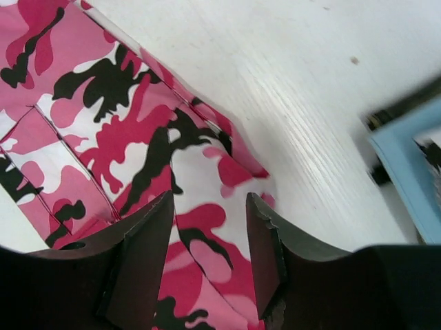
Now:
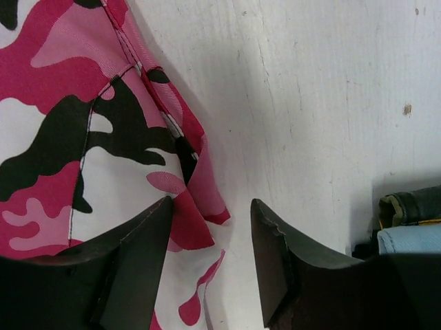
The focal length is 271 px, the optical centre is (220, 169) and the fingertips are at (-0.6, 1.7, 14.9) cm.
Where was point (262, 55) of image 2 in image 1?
[249, 70]
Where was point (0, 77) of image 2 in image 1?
[124, 133]
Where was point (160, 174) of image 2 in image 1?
[209, 149]
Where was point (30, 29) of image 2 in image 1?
[134, 103]
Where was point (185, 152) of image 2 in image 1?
[225, 140]
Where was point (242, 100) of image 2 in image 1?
[249, 98]
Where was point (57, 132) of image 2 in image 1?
[155, 151]
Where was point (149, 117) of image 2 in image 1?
[197, 123]
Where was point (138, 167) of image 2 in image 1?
[197, 150]
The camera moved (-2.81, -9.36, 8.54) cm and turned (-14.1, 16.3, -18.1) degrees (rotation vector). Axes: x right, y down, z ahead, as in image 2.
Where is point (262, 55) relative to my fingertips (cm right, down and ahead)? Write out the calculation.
In image 1: (249, 70)
Lens distortion: small
With the camera's turn undone = (249, 70) rotated by (14.1, -16.3, 18.1) degrees = (216, -9)
Shift in y = -9 - 55 = -64 px
Pixels from centre = -9 - 169 = -178 px
Depth = (focal length · move down - pixels from centre · move ahead) / shift = (271 · (-9.36) - (-178) · 8.54) / (-64) = (-2536.56 - (-1520.12)) / (-64) = -1016.44 / (-64) = 15.9 cm
Right of the camera = (x - centre x) · depth / focal length = (262 - 220) · 15.9 / 271 = 2.5 cm
Down from the camera = (y - centre y) · depth / focal length = (55 - 169) · 15.9 / 271 = -6.7 cm
Offset = (right, down, depth) - fingertips = (2.5, -6.7, 15.9) - (-0.6, 1.7, 14.9) = (3.1, -8.4, 1.0) cm
Would the fingertips close on that exact spot? no
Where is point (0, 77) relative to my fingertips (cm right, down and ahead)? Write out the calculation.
In image 1: (124, 133)
Lens distortion: small
With the camera's turn undone = (124, 133) rotated by (14.1, -16.3, 18.1) degrees = (45, -1)
Shift in y = -1 - 77 = -78 px
Pixels from centre = -1 - 169 = -170 px
Depth = (focal length · move down - pixels from centre · move ahead) / shift = (271 · (-9.36) - (-170) · 8.54) / (-78) = (-2536.56 - (-1451.8)) / (-78) = -1084.76 / (-78) = 13.9 cm
Right of the camera ≈ -11.5 cm
Down from the camera ≈ -4.8 cm
Offset = (right, down, depth) - fingertips = (-11.5, -4.8, 13.9) - (-0.6, 1.7, 14.9) = (-10.9, -6.5, -1.0) cm
Would the fingertips close on that exact spot? no
